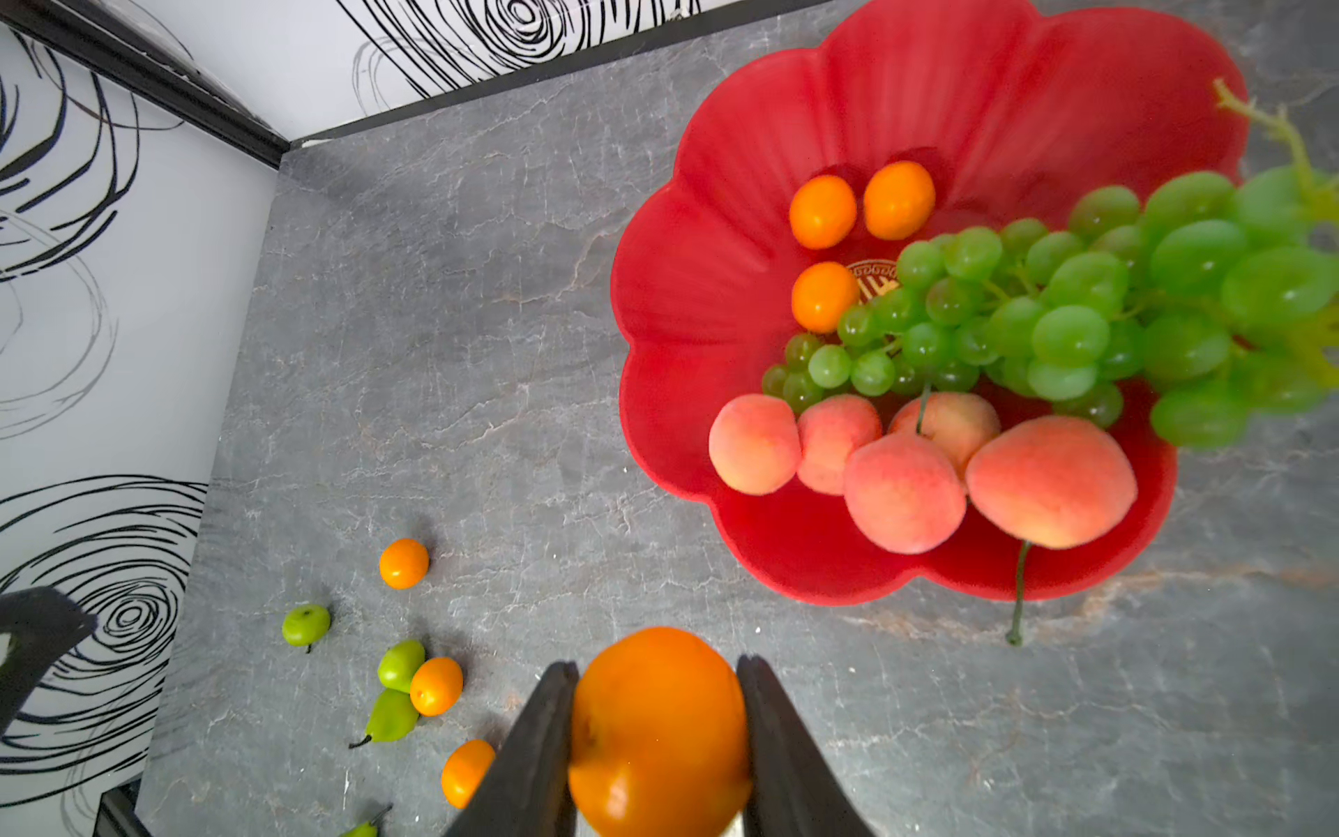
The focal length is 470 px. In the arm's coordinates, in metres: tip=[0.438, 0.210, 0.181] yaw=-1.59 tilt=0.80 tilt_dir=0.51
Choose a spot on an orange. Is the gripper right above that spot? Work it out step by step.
Orange: at (657, 768)
Going straight down, the gripper lands at: (649, 683)
Gap right in the image ≈ 0.012 m
Gap up in the image ≈ -0.004 m
Image right, in the arm's axes = (cos(yaw), sin(yaw)) = (cos(-1.59), sin(-1.59)) = (-0.019, -1.000)
Image up, in the arm's axes = (-sin(yaw), cos(yaw)) = (1.000, -0.019)
Move = gap right × image right + gap up × image up = 0.012 × (-0.019, -1.000) + (-0.004) × (1.000, -0.019) = (-0.004, -0.012) m
Goal = tip + move = (0.438, 0.210) + (-0.004, -0.012) = (0.434, 0.198) m
Distance to move = √((-0.004)² + (-0.012)²) = 0.013 m
Lined up (within 0.02 m)? 0.013 < 0.02, so yes
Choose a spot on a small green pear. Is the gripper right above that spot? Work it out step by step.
Small green pear: at (402, 660)
Going straight down, the gripper lands at: (649, 683)
Gap right in the image ≈ -0.271 m
Gap up in the image ≈ -0.060 m (as if seen from straight overhead; perspective puts the point's pixel above the landing spot)
Image right, in the arm's axes = (cos(yaw), sin(yaw)) = (cos(-1.59), sin(-1.59)) = (-0.019, -1.000)
Image up, in the arm's axes = (-sin(yaw), cos(yaw)) = (1.000, -0.019)
Move = gap right × image right + gap up × image up = -0.271 × (-0.019, -1.000) + (-0.060) × (1.000, -0.019) = (-0.055, 0.272) m
Goal = tip + move = (0.438, 0.210) + (-0.055, 0.272) = (0.383, 0.482) m
Distance to move = √((-0.055)² + 0.272²) = 0.278 m
Lined up (within 0.02 m)? 0.278 ≥ 0.02, so no
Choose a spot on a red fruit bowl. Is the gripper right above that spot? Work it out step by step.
Red fruit bowl: at (1039, 109)
Going straight down, the gripper lands at: (649, 683)
Gap right in the image ≈ 0.115 m
Gap up in the image ≈ 0.188 m
Image right, in the arm's axes = (cos(yaw), sin(yaw)) = (cos(-1.59), sin(-1.59)) = (-0.019, -1.000)
Image up, in the arm's axes = (-sin(yaw), cos(yaw)) = (1.000, -0.019)
Move = gap right × image right + gap up × image up = 0.115 × (-0.019, -1.000) + 0.188 × (1.000, -0.019) = (0.186, -0.119) m
Goal = tip + move = (0.438, 0.210) + (0.186, -0.119) = (0.624, 0.091) m
Distance to move = √(0.186² + (-0.119)²) = 0.221 m
Lined up (within 0.02 m)? 0.221 ≥ 0.02, so no
